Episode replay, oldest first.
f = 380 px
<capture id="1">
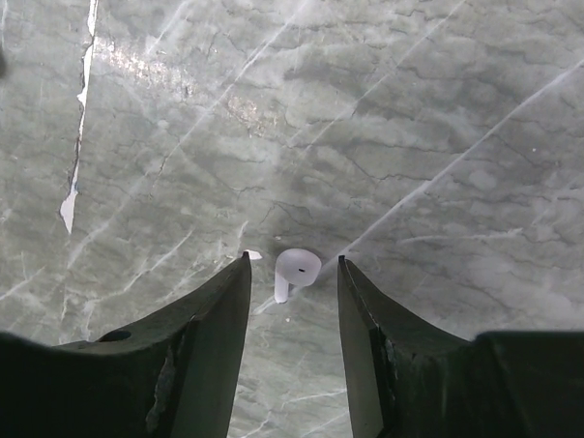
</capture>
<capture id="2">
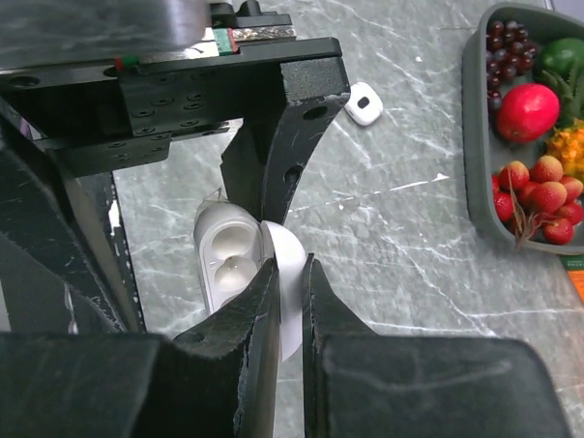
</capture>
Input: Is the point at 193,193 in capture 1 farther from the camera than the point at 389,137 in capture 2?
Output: no
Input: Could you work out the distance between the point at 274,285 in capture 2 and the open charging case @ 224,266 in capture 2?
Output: 4 centimetres
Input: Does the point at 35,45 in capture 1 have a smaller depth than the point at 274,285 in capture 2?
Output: no
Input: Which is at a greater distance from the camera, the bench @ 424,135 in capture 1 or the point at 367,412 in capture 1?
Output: the bench @ 424,135 in capture 1
